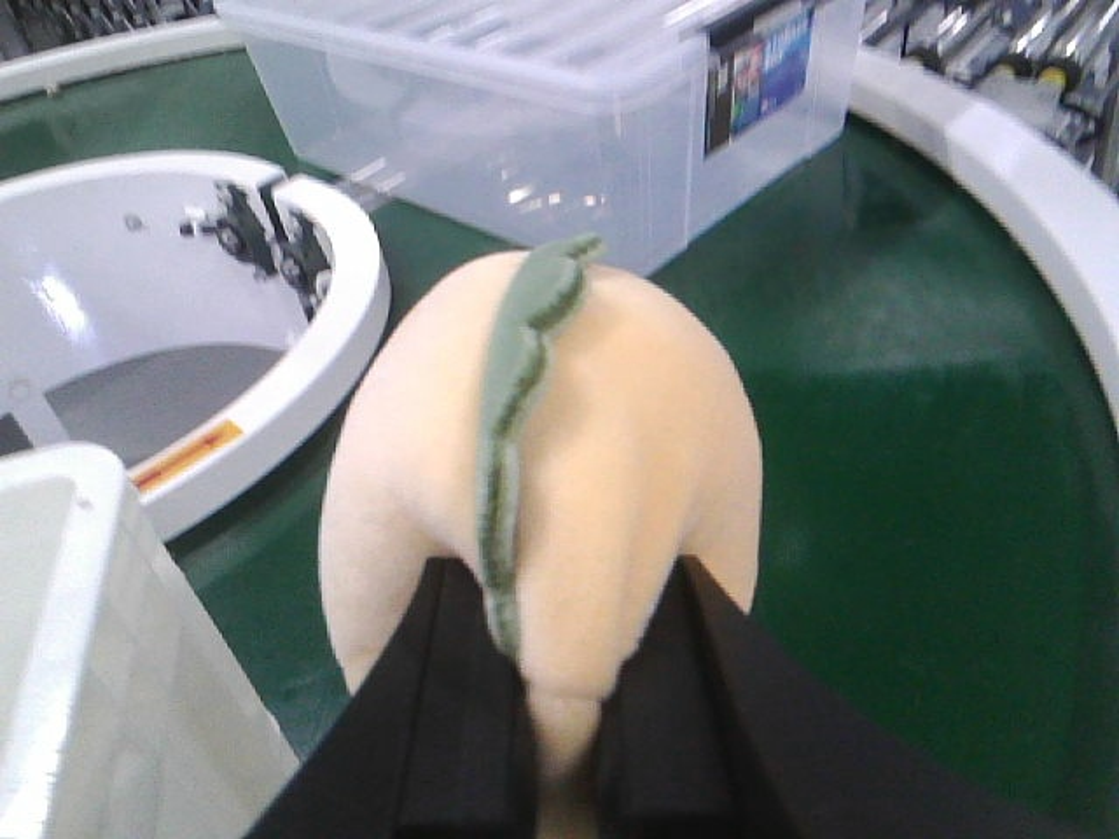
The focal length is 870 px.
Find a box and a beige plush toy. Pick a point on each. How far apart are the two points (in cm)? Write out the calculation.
Box: pixel (534, 121), depth ≈ 68.5 cm
Beige plush toy: pixel (569, 488), depth ≈ 10.1 cm
Difference in the image plane ≈ 23.0 cm
Depth difference = 68.5 − 10.1 = 58.4 cm
Straight-line distance = √(difference in the image plane² + depth difference²) = √(23.0² + 58.4²) = 62.8 cm
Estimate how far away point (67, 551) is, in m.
0.241
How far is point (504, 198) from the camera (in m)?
0.757
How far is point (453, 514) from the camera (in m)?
0.105
